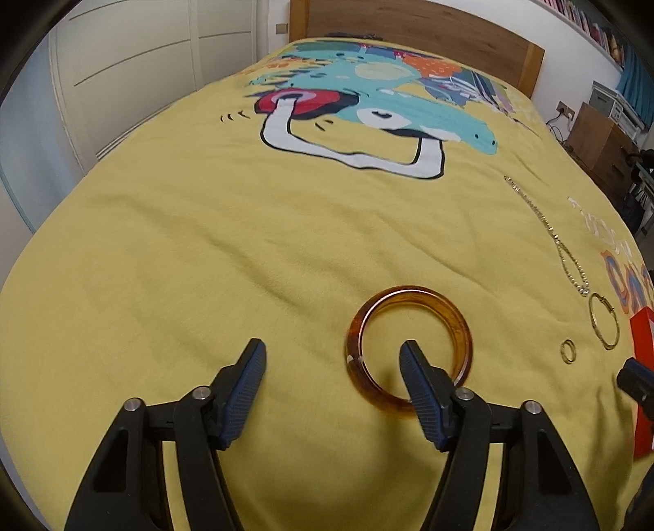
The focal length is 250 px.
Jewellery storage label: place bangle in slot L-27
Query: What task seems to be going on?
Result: The gripper seems to be about to pick up the brown ring from the bed.
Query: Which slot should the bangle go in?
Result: The bangle should go in slot L-27.
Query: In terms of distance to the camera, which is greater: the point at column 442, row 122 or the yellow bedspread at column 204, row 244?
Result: the point at column 442, row 122
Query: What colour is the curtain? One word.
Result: Blue
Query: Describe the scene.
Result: A bed with a cartoon-printed yellow cover fills most of the view, with a wooden headboard at the far end. A brown translucent ring, a chain and two smaller metal rings lie on it, and black gripper jaws reach in from the bottom. Behind the bed are a pale panelled door, a shelf of books and a small brown cabinet.
